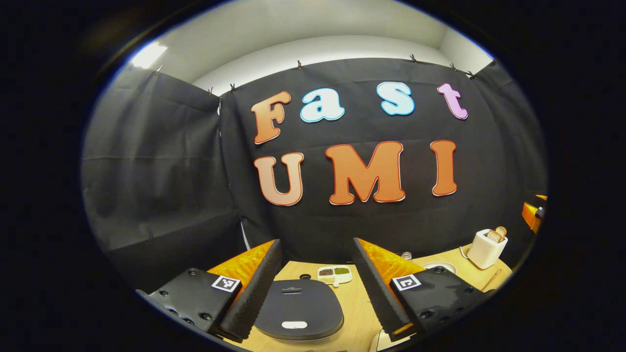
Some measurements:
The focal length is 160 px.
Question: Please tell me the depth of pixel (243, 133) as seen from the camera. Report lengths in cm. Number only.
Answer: 95.8

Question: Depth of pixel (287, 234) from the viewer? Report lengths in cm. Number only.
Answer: 86.9

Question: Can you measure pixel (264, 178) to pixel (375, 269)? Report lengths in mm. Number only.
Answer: 890

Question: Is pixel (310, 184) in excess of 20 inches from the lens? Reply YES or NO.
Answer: YES

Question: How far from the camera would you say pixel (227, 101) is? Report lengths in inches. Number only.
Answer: 38.3

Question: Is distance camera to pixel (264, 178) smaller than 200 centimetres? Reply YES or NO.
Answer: YES

